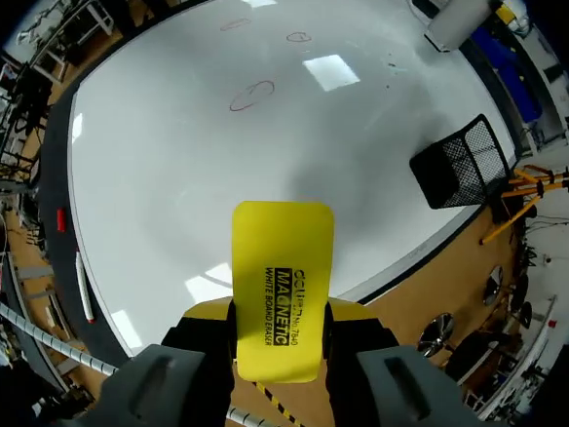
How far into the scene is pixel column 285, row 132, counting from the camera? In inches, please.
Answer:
8.4 inches
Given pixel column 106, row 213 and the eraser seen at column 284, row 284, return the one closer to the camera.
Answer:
the eraser seen at column 284, row 284
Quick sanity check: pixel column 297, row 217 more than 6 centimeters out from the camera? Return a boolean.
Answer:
true
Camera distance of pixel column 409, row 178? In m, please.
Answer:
0.213 meters
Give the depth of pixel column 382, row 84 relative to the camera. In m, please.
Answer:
0.219 meters
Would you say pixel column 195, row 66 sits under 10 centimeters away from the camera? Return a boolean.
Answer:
false
